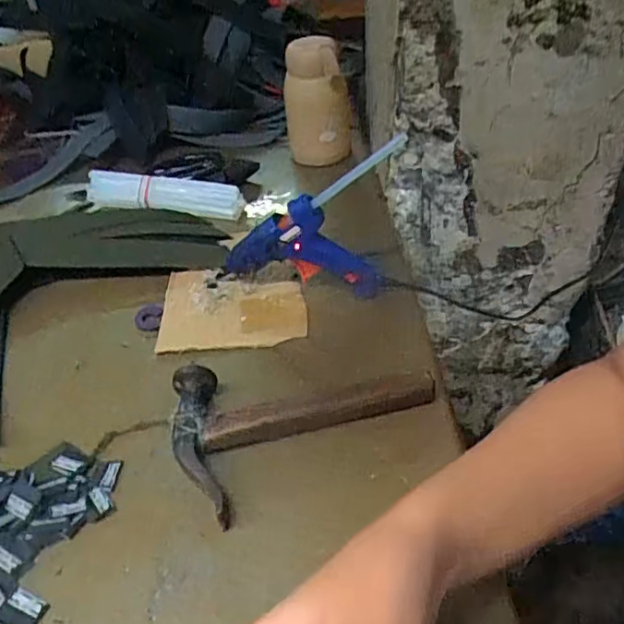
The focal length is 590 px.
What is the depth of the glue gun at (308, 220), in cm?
49.9
